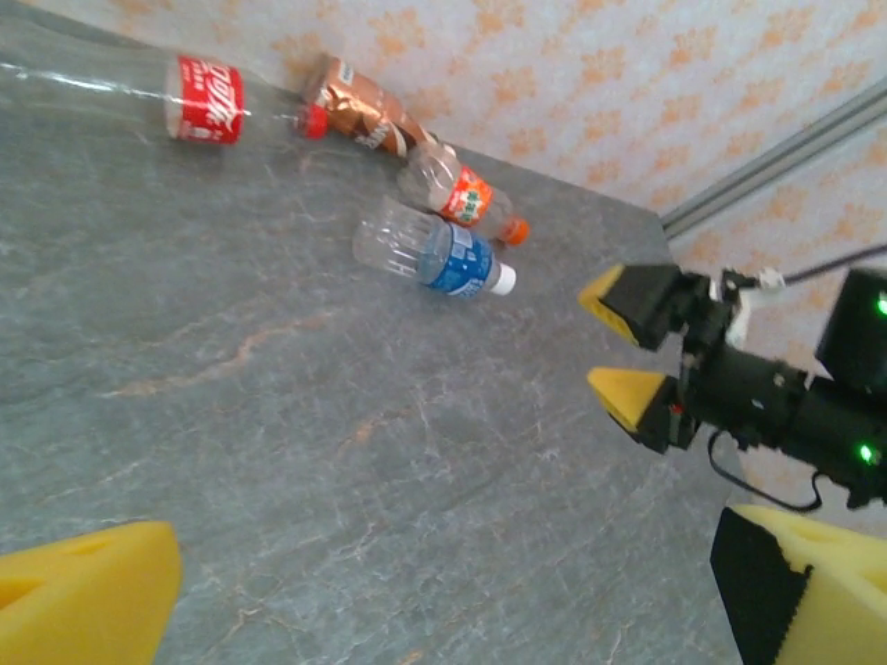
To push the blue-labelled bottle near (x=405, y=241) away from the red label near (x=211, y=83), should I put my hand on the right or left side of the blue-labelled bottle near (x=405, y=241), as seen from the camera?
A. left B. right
A.
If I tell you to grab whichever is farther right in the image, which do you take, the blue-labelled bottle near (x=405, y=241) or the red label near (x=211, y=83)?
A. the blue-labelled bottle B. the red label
A.
